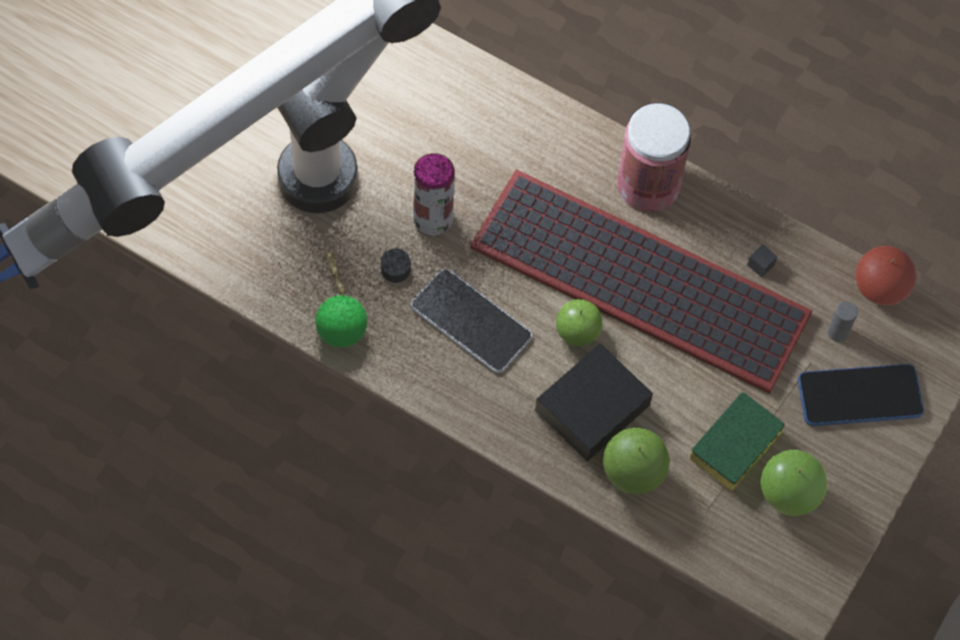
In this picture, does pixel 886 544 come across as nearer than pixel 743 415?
No

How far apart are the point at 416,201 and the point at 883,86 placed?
1.548 meters

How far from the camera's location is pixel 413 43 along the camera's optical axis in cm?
292.7

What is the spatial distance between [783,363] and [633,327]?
0.647ft

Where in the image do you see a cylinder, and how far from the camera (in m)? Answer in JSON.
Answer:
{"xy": [842, 321], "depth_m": 2.696}

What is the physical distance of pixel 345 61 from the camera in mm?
2571

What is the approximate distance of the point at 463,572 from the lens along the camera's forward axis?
357.0 cm

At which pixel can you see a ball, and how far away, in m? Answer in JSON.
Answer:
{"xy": [341, 321], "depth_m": 2.673}

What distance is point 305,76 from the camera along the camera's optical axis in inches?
98.98

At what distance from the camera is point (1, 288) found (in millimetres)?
3772

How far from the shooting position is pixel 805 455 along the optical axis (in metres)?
2.609

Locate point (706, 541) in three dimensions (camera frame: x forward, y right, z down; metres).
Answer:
(2.629, 0.280, 0.274)

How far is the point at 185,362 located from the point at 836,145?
4.138ft

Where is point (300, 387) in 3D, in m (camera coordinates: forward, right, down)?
(3.706, -0.313, 0.118)

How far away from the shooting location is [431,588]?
3.557 metres

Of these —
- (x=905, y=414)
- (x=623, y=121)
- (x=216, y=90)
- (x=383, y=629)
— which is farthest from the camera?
(x=623, y=121)

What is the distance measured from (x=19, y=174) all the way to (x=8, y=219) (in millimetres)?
1037

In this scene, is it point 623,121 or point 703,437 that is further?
point 623,121

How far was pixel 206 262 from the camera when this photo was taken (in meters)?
2.774
